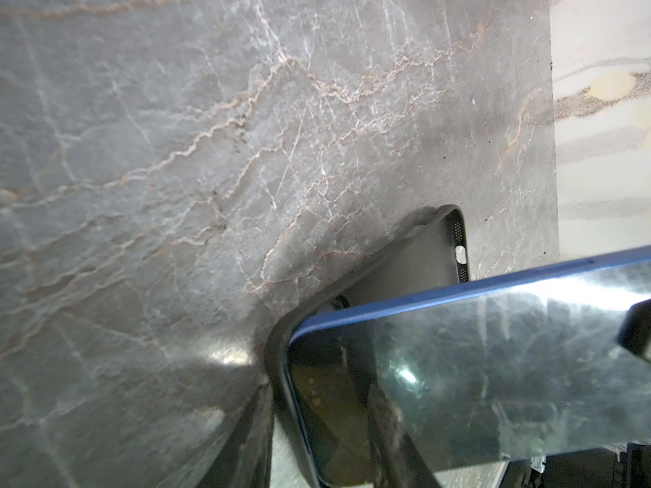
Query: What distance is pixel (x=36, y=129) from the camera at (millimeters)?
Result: Approx. 60 mm.
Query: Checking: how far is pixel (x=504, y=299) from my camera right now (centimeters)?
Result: Approx. 9 cm.
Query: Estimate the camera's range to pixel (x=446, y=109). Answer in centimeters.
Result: Approx. 18 cm.
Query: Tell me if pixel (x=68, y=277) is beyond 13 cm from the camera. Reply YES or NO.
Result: NO.
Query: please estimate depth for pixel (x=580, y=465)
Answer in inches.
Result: Approx. 11 in.
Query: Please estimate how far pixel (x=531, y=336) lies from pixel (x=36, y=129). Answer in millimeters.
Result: Approx. 145 mm.
